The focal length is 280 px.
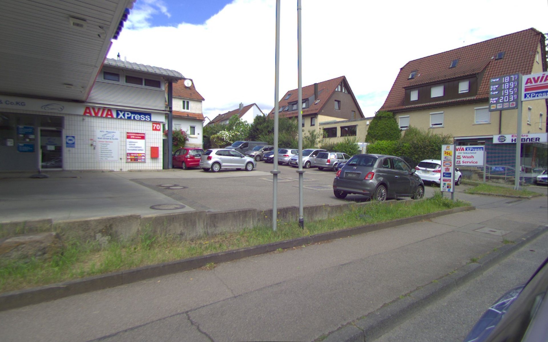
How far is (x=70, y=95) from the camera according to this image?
14.6 meters

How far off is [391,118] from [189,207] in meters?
29.6

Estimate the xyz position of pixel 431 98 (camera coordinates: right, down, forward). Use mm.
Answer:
(16278, -6718, 28585)

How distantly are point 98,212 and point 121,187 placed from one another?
12.6ft

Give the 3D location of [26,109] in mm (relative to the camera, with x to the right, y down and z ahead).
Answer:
(-12285, -2815, 14289)

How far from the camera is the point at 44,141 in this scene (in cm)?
1486

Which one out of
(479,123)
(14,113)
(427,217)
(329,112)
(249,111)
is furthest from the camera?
(249,111)

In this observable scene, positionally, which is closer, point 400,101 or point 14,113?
point 14,113

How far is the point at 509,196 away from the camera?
13.8 meters

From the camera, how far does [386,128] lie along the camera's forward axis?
31.6 m

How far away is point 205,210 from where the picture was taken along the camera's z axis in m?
5.88

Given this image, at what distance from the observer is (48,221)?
12.9 feet

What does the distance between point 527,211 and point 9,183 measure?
1680cm

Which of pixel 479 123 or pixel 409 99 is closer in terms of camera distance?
pixel 479 123

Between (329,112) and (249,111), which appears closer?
(329,112)

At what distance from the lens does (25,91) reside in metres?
13.7

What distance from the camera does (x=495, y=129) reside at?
2453cm

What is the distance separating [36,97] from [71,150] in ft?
9.63

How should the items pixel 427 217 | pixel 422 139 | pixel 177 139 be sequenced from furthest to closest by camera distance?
pixel 177 139 > pixel 422 139 > pixel 427 217

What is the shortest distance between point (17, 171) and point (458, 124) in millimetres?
32987

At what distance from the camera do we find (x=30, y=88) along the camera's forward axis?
42.9 feet

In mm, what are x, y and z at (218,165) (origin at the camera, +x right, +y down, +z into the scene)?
(-3252, -157, 17772)

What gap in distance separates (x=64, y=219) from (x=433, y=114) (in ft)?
104
